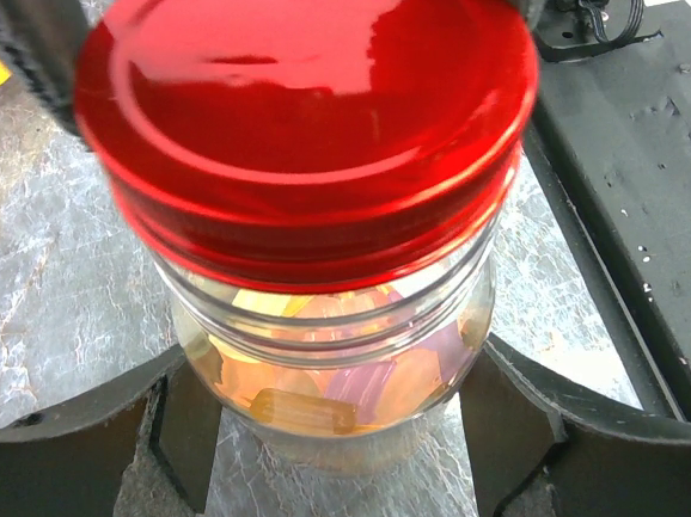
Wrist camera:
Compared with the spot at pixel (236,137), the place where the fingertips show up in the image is lower.
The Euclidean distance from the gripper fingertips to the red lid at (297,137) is 3.9in.
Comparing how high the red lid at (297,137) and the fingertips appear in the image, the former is higher.
